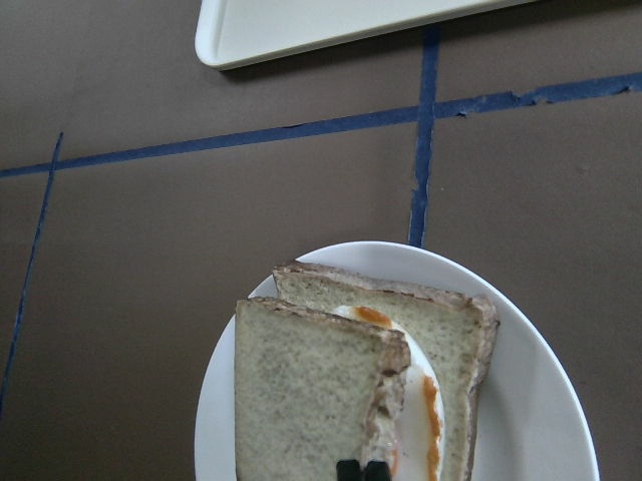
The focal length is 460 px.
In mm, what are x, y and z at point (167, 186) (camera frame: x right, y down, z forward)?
(-127, -43, 379)

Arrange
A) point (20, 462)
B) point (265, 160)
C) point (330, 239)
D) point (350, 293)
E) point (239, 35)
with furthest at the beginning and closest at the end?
point (20, 462)
point (239, 35)
point (265, 160)
point (330, 239)
point (350, 293)

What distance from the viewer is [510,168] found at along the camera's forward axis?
24.1 centimetres

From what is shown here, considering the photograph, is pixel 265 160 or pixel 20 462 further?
pixel 20 462

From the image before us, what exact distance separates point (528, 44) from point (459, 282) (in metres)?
0.142

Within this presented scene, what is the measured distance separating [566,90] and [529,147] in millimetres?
34

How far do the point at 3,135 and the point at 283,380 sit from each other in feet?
1.824

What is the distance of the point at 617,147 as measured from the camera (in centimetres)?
21.7

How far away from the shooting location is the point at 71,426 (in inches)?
14.65

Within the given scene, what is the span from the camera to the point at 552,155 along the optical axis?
23.1 cm

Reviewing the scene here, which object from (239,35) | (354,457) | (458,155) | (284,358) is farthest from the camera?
(239,35)

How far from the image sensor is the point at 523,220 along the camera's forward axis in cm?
23.1

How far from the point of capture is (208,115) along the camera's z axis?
0.373m

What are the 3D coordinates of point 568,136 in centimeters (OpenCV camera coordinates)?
(12.2, -5.1, 22.9)

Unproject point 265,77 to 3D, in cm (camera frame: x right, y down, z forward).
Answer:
(-4.3, -12.2, 34.9)

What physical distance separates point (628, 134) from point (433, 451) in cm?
16.9

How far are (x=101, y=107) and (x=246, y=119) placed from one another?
19.9 cm

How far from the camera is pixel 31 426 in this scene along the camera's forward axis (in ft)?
1.313

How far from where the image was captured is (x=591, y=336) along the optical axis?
20.5cm

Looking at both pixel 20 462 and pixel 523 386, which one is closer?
pixel 523 386

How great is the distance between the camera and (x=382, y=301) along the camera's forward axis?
0.683ft

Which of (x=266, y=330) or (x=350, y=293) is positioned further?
(x=350, y=293)

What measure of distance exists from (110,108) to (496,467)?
43.8 centimetres
